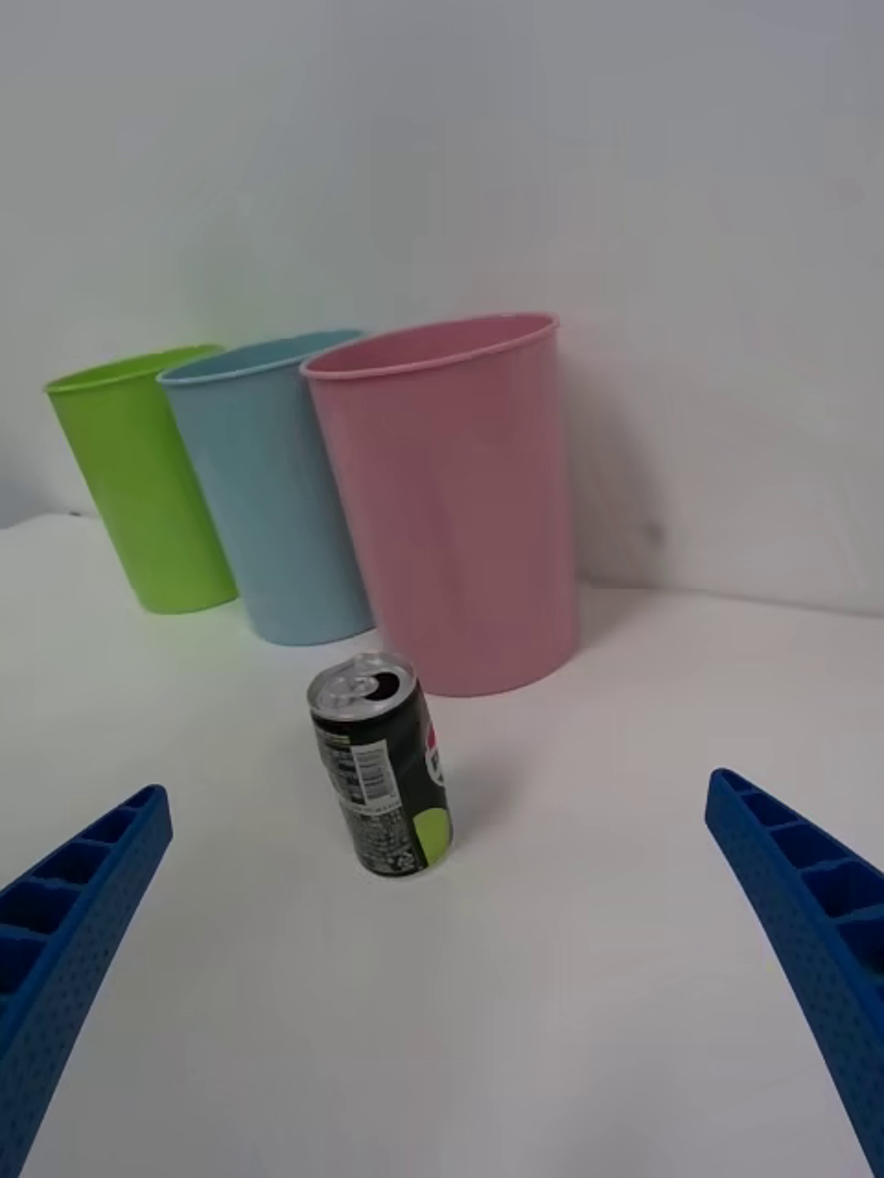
Where the light blue bin at (256, 444) currently is, that's where the lime green bin at (120, 431) should go; what's the move in the camera's left/right, up/down and forward/back directions? (in centimeters)
13.9 centimetres to the right, 3.2 centimetres down and 9.6 centimetres back.
Is the pink bin at (450, 472) too wide relative to a 6.7 centimetres gripper opening?
Yes.
Across the image, toward the light blue bin at (256, 444), which way does the pink bin at (450, 472) need to go? Left or right?
Left.
Seen from the camera, does the lime green bin at (120, 431) have to move closer or farther to get over to the pink bin at (450, 472)?
Closer.
